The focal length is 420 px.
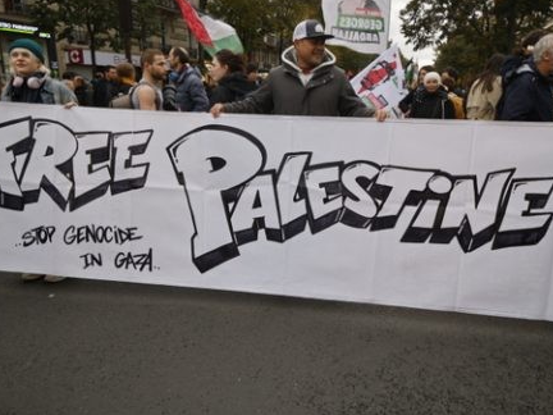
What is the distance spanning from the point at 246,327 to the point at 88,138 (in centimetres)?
184

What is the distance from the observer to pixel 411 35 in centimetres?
2463

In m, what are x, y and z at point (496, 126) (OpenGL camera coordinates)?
(1.44, 0.54, -2.69)

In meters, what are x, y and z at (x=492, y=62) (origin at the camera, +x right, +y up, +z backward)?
(2.68, 1.81, -5.01)

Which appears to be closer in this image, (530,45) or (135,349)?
(135,349)

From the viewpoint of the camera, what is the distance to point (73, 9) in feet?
55.5

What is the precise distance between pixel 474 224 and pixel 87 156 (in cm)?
286

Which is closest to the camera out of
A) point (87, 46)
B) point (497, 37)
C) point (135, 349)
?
point (135, 349)

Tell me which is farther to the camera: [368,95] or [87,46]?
[87,46]

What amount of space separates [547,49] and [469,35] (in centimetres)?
2325

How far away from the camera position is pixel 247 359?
2623 mm

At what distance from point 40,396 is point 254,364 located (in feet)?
3.69

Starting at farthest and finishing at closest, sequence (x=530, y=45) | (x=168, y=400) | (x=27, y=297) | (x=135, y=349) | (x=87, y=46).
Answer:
(x=87, y=46)
(x=530, y=45)
(x=27, y=297)
(x=135, y=349)
(x=168, y=400)

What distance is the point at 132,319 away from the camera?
3.06m

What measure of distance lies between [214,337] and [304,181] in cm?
120

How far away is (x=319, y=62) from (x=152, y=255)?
1.98 meters

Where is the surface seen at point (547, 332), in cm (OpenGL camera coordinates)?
(184, -84, -287)

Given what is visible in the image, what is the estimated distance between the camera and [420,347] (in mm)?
2732

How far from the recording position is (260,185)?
10.1ft

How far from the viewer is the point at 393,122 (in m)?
2.83

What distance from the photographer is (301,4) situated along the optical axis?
69.1ft

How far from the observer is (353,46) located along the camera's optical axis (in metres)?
6.25
